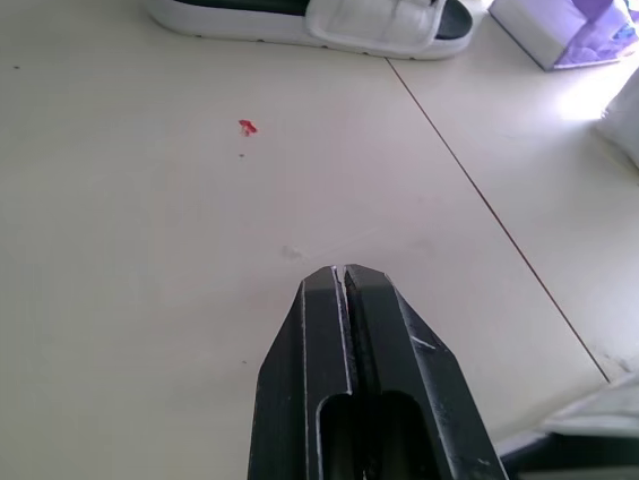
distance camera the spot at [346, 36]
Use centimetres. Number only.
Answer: 32.2
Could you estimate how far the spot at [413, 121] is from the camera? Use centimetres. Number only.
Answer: 30.4
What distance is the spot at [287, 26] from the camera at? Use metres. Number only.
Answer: 0.313
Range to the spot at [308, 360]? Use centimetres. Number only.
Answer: 6.5
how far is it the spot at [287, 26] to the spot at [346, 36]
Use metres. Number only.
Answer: 0.043
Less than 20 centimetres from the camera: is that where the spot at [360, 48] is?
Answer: Nope.
